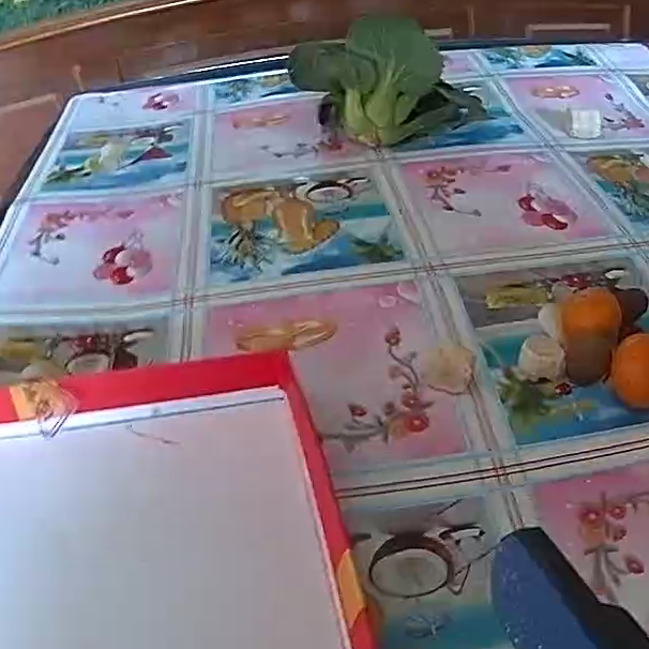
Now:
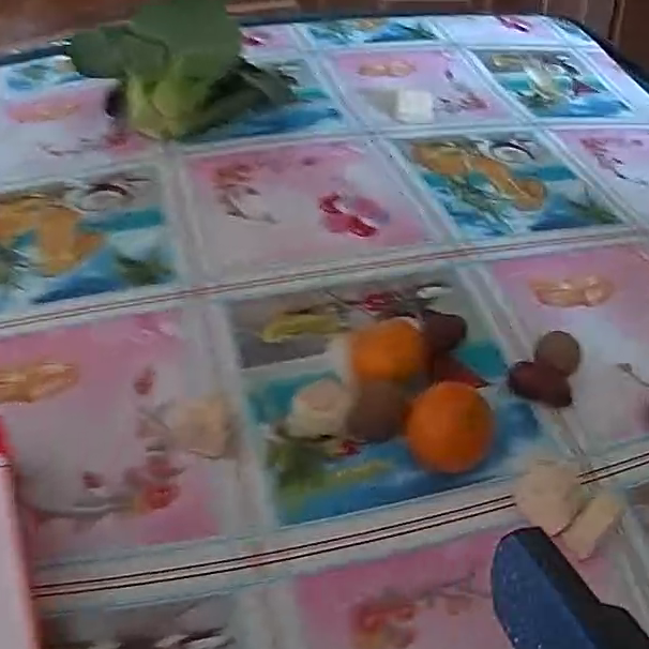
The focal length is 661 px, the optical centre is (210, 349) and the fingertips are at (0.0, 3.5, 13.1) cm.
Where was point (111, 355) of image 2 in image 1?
[360, 315]
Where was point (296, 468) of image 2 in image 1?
[523, 403]
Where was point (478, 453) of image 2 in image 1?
out of view
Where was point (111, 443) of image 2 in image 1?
[369, 382]
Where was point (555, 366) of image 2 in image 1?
out of view
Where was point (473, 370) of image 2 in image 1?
out of view
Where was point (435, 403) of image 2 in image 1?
[630, 355]
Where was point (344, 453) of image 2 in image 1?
[560, 393]
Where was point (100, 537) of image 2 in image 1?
[369, 453]
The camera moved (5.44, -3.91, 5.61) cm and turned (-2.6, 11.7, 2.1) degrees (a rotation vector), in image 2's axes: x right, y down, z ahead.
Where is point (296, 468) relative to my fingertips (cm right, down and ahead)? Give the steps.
In image 1: (523, 403)
Lens distortion: large, but it has little effect on this depth
Without the rotation = (523, 403) rotated by (2.6, -11.7, -2.1) degrees = (371, 362)
Disparity in y = 362 - 468 = -106 px
Pixels from centre = 362 - 349 = 13 px
Depth = (focal length * move down - pixels from centre * move ahead) / disparity = (661 * (-3.91) - 13 * 5.61) / (-106) = (-2584.51 - 72.93) / (-106) = -2657.44 / (-106) = 25.1 cm
Right of the camera = (x - centre x) * depth / focal length = (296 - 210) * 25.1 / 661 = 3.3 cm
Down from the camera = (y - centre y) * depth / focal length = (468 - 349) * 25.1 / 661 = 4.5 cm
From the fingertips = (right, down, depth) - fingertips = (3.3, 4.5, 25.1) - (0.0, 3.5, 13.1) = (3.3, 1.0, 12.0) cm
Between the fingers? no
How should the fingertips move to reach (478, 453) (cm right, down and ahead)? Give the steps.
In image 1: out of view, so can't triangulate
Depth ~ 23.7 cm
Right of the camera ~ 10.3 cm
Down from the camera ~ 4.0 cm
From the fingertips = (right, down, depth) - fingertips = (10.3, 4.0, 23.7) - (0.0, 3.5, 13.1) = (10.3, 0.5, 10.6) cm
Between the fingers? no
